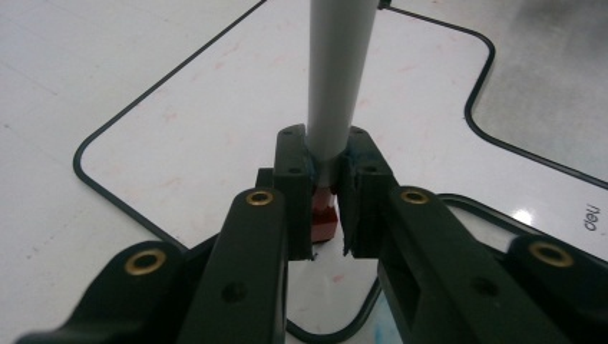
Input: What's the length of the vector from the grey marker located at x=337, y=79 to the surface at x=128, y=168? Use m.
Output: 0.123 m
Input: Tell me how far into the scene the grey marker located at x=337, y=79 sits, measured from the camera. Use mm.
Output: 73 mm
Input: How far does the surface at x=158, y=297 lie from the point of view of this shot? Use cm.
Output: 5.0 cm
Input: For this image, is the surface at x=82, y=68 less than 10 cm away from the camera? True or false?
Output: false
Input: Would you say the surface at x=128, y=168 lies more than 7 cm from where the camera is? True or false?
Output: true
